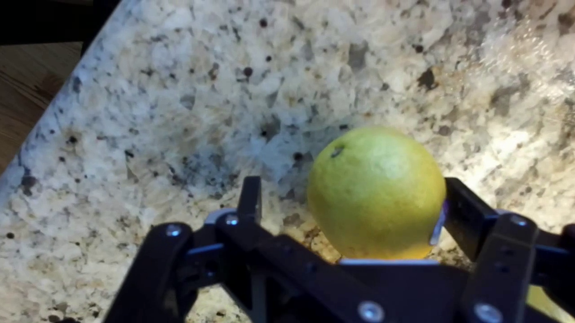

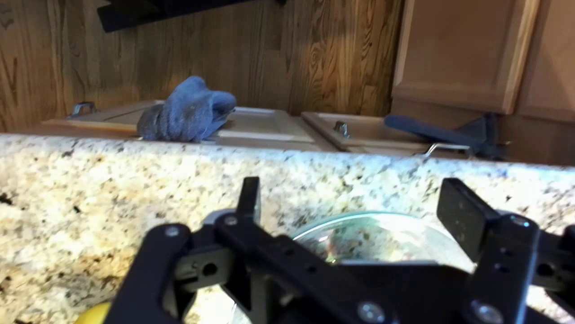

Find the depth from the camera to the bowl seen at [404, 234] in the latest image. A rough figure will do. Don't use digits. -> Forty-three centimetres
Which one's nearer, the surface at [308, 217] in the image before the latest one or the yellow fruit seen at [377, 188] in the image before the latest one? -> The yellow fruit seen at [377, 188] in the image before the latest one
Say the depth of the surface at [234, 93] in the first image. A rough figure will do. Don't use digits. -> Fifteen centimetres
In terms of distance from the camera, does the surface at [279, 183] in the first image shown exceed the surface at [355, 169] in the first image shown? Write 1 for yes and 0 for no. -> 1
